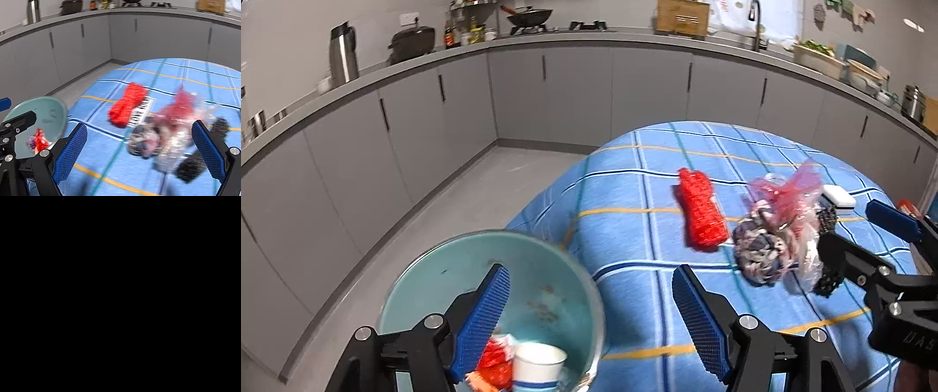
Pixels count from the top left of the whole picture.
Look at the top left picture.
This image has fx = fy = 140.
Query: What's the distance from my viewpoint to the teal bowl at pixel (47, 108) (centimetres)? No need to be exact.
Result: The teal bowl at pixel (47, 108) is at a depth of 39 centimetres.
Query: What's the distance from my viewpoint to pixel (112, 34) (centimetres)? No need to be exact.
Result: Pixel (112, 34) is at a depth of 174 centimetres.
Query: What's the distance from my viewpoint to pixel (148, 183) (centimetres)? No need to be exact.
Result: Pixel (148, 183) is at a depth of 16 centimetres.
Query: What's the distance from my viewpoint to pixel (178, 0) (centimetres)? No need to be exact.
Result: Pixel (178, 0) is at a depth of 144 centimetres.
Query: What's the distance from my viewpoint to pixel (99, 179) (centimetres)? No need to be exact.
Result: Pixel (99, 179) is at a depth of 17 centimetres.
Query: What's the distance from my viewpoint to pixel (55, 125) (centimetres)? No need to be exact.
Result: Pixel (55, 125) is at a depth of 42 centimetres.
